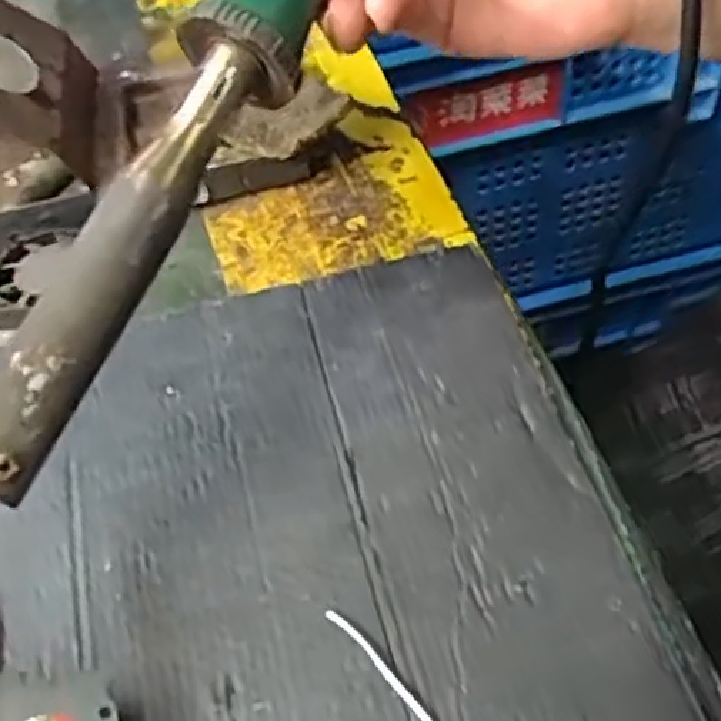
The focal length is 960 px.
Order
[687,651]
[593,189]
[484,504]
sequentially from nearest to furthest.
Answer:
[687,651] < [484,504] < [593,189]

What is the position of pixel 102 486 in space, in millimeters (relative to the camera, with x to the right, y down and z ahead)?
(-77, 38, 287)

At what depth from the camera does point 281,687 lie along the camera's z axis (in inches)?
9.76

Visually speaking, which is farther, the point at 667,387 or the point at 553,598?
the point at 667,387

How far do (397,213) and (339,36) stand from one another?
11.1 cm

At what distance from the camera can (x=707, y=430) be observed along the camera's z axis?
42.6 cm

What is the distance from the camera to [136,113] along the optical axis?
39.8cm

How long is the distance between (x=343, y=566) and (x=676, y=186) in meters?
0.663

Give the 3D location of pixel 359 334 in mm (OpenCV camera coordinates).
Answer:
(0, -9, 316)

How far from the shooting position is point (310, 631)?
256 millimetres

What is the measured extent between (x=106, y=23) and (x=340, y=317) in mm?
232

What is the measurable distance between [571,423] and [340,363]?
2.95 inches

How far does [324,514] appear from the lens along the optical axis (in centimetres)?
27.7

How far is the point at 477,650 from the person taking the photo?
249mm

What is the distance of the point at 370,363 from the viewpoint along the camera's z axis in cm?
30.7

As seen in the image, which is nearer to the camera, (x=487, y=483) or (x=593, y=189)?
(x=487, y=483)

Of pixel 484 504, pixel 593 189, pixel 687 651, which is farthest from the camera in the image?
pixel 593 189

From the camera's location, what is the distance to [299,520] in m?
0.276

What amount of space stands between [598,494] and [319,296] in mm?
116

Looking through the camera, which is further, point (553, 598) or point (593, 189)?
point (593, 189)

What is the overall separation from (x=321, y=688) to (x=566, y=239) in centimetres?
65.5

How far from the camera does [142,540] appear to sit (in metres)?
0.276

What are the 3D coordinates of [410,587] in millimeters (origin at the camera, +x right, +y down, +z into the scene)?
(14, 61, 261)
